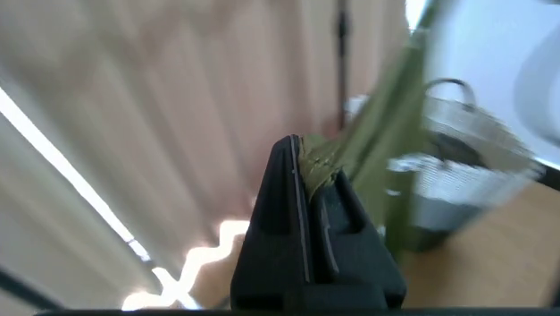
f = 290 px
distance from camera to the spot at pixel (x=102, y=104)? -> The camera is 25.1 inches from the spot at pixel (x=102, y=104).
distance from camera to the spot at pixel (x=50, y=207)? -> The camera is 26.6 inches from the spot at pixel (x=50, y=207).
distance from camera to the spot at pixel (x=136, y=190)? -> The camera is 31.4 inches from the spot at pixel (x=136, y=190).
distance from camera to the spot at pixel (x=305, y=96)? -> The camera is 41.3 inches from the spot at pixel (x=305, y=96).
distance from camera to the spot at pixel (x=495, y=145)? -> The camera is 36.3 inches from the spot at pixel (x=495, y=145).
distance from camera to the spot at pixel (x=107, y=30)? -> The camera is 22.7 inches from the spot at pixel (x=107, y=30).
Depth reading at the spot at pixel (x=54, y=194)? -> Maybe 25.7 inches.
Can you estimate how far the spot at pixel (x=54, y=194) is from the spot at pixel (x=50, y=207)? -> Around 2.0 inches, point to point.
